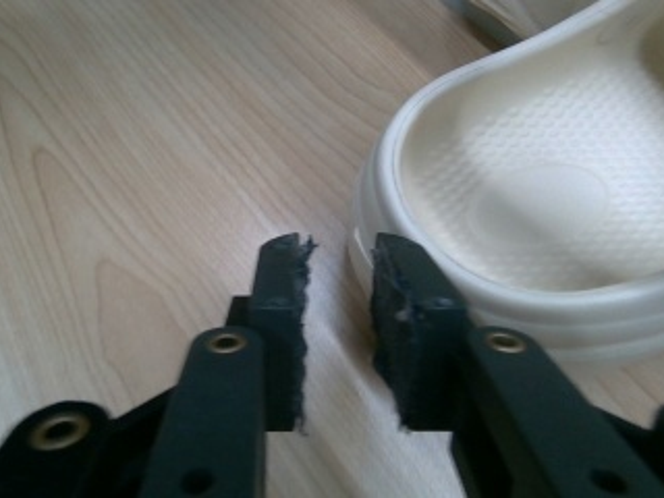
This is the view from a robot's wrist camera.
Operator: Need depth of point <536, 382> from the camera.
a) 1.1 cm b) 6.4 cm c) 2.0 cm d) 3.5 cm
Robot: b
Operator: Tell me the distance between point <312, 84> and point <40, 90>.
a) 11.3 cm b) 18.6 cm
Robot: a
Operator: i need the depth for point <295, 129>
a) 17.7 cm b) 38.1 cm c) 55.9 cm d) 26.0 cm
Robot: a
Operator: How much distance separates the camera from point <451, 65>?
a) 13.9 cm b) 6.7 cm c) 9.6 cm d) 20.2 cm
Robot: d
Operator: What's the distance to point <621, 202> from the camera position?
a) 8.0 cm b) 36.9 cm c) 17.2 cm
Robot: c
Operator: Between point <272, 54> and point <295, 129>, how far is it?
a) 9.9 cm b) 4.5 cm
Robot: b
Operator: Need depth of point <40, 90> from the camera.
a) 17.8 cm b) 52.7 cm c) 30.6 cm d) 90.8 cm
Robot: a
Operator: Give me the range from the camera to point <272, 54>.
a) 5.5 cm b) 19.7 cm c) 12.8 cm d) 8.4 cm
Robot: b
